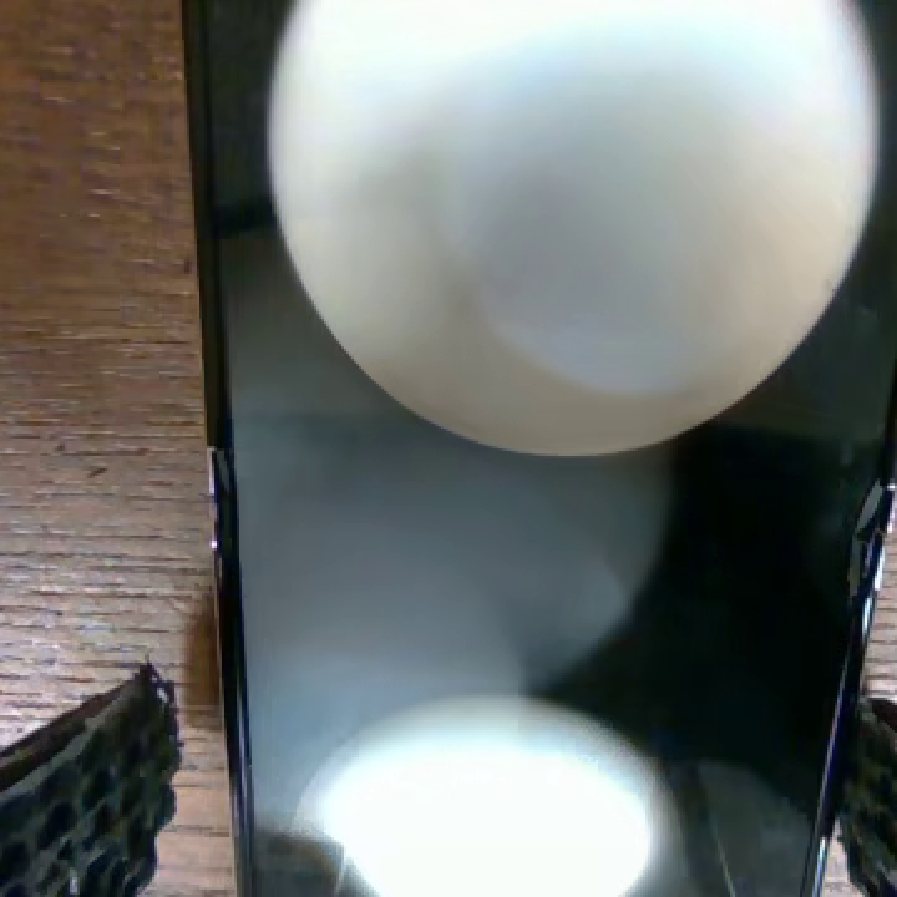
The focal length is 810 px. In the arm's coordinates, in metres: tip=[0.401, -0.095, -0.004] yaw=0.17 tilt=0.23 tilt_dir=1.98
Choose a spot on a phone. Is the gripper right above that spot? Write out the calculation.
Phone: at (544, 639)
Going straight down, the gripper lands at: (511, 734)
Error right in the picture ≈ 0.004 m
Error up in the picture ≈ 0.012 m
Picture right, in the arm's axes = (cos(yaw), sin(yaw)) = (cos(0.17), sin(0.17)) = (0.986, 0.169)
Picture up, in the arm's axes = (-sin(yaw), cos(yaw)) = (-0.169, 0.986)
Move = error right × picture right + error up × picture up = 0.004 × (0.986, 0.169) + 0.012 × (-0.169, 0.986) = (0.002, 0.013) m
Goal = tip + move = (0.401, -0.095) + (0.002, 0.013) = (0.403, -0.082) m
Length of the move = √(0.002² + 0.013²) = 0.013 m
Lined up (within 0.02 m)? 0.013 < 0.02, so yes
